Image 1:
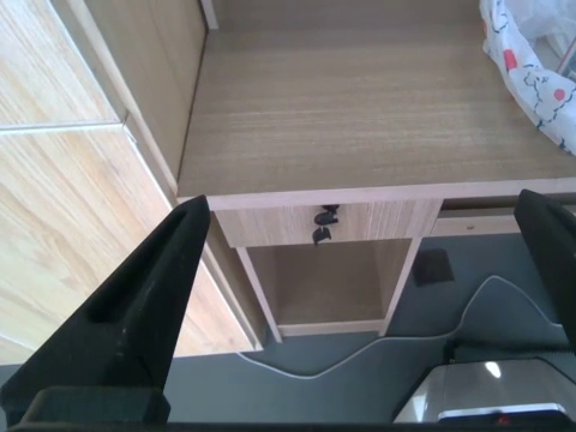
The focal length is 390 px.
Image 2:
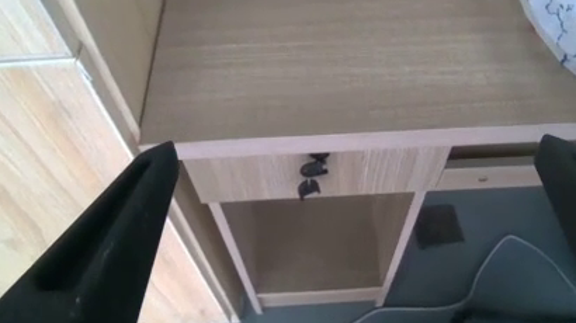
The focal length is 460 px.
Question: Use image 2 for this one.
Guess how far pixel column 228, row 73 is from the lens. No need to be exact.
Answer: 481 mm

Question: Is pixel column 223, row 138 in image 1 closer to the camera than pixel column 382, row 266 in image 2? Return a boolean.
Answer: true

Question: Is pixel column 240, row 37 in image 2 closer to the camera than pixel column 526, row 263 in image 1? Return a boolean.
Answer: true

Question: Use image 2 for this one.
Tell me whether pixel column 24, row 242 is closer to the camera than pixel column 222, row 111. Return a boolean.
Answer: false

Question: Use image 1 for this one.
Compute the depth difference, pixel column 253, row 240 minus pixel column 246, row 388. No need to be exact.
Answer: -432 mm

